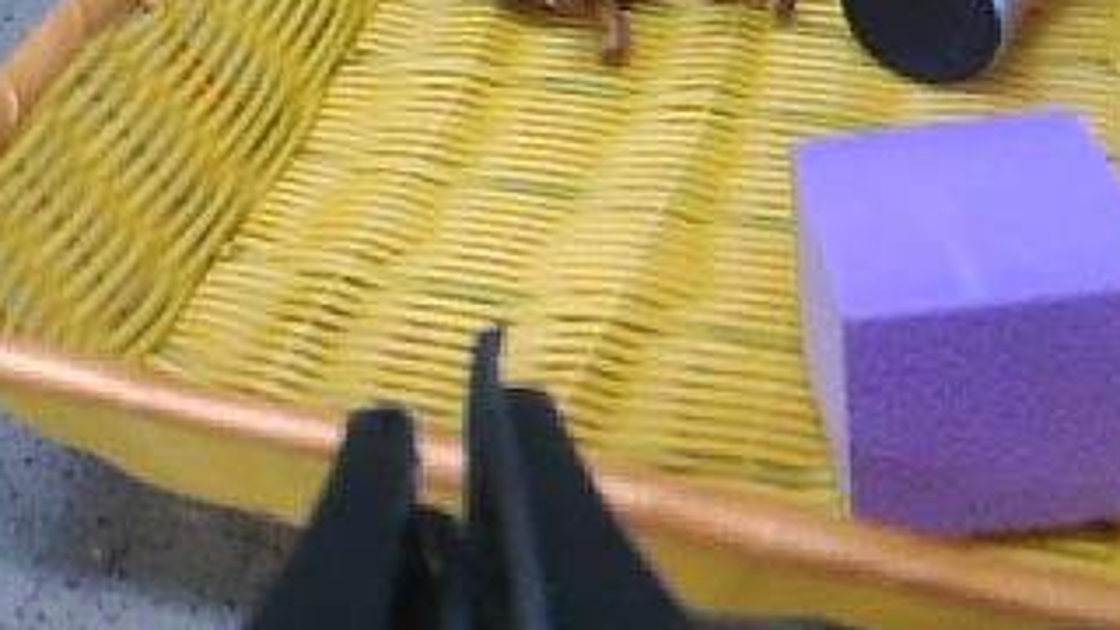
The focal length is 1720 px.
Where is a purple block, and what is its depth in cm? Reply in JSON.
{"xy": [981, 260], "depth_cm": 32.4}
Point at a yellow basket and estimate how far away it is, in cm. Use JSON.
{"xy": [236, 208], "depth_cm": 43.8}
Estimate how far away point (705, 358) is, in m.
0.398
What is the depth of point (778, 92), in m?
0.487
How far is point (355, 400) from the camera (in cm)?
39.0
